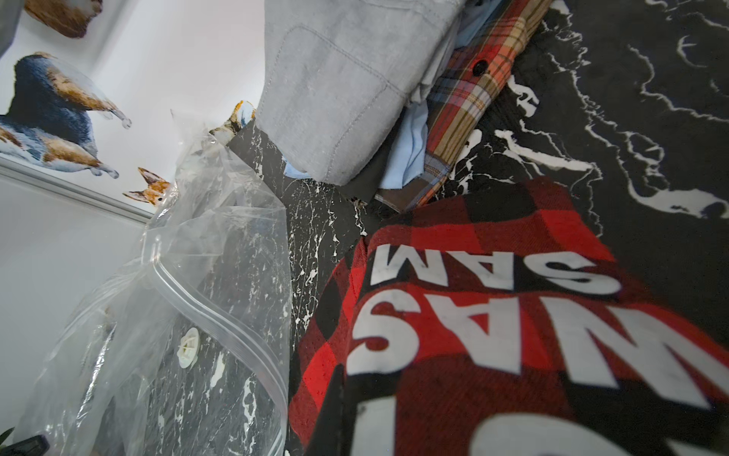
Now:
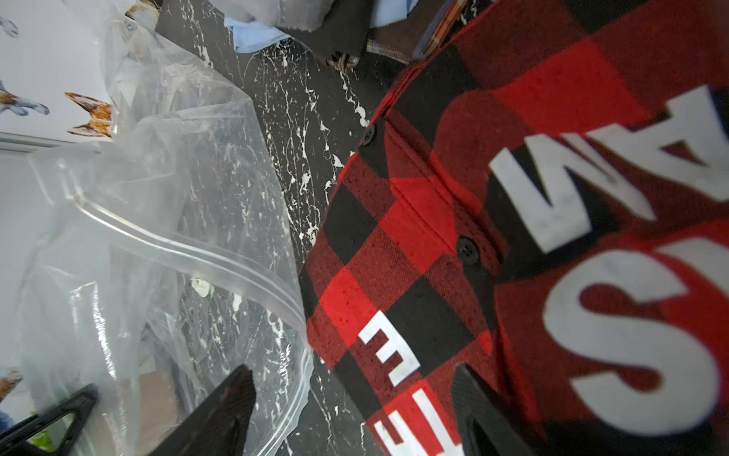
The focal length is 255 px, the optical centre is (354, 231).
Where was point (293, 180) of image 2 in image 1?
[302, 273]
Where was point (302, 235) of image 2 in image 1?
[298, 320]
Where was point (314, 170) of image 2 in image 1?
[321, 268]
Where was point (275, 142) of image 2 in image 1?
[295, 241]
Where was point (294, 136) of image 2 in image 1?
[311, 240]
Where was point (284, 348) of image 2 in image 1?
[250, 436]
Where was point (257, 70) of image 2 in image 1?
[296, 189]
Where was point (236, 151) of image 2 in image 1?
[262, 240]
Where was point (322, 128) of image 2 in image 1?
[334, 239]
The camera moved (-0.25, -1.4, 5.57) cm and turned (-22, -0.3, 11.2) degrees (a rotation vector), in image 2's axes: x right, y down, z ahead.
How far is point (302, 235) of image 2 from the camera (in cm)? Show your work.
Same point in image 1: (298, 320)
Lens distortion: small
Corrected for the turn = (298, 320) rotated by (22, 0.3, -11.2) degrees = (311, 228)
Disparity in x = 311 - 302 = 9 px, too small to triangulate
Depth ≈ 25.0 cm
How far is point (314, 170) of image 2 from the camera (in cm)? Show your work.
Same point in image 1: (321, 268)
Lens distortion: small
Corrected for the turn = (321, 268) rotated by (22, 0.3, -11.2) degrees = (320, 175)
Disparity in x = 320 - 314 = 6 px, too small to triangulate
Depth ≈ 23.4 cm
